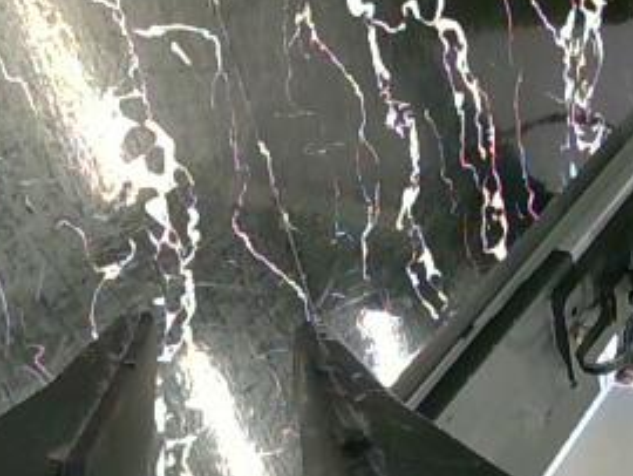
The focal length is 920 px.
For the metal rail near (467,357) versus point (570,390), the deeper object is point (570,390).
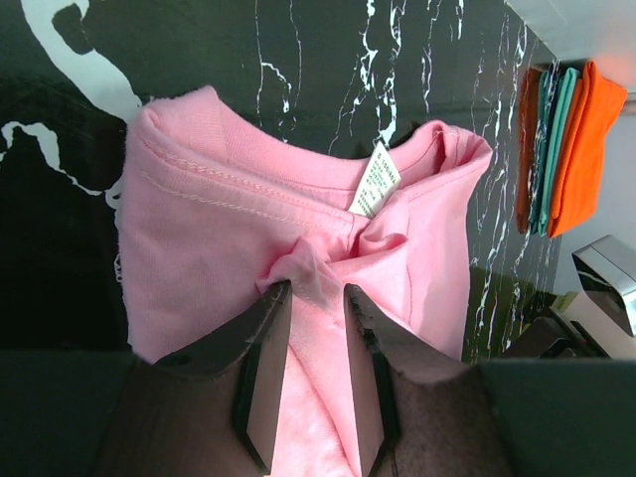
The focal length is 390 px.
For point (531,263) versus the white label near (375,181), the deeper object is point (531,263).
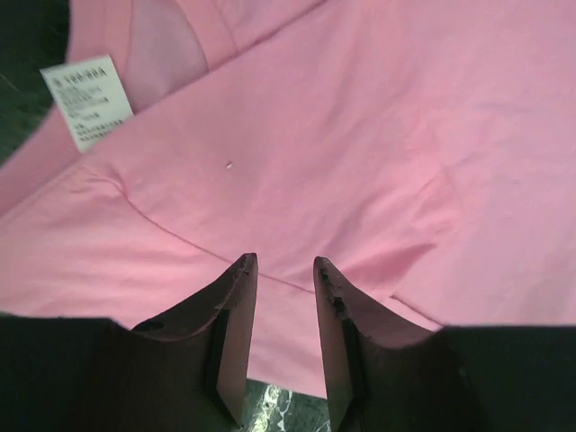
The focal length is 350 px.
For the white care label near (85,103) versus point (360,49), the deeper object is point (360,49).
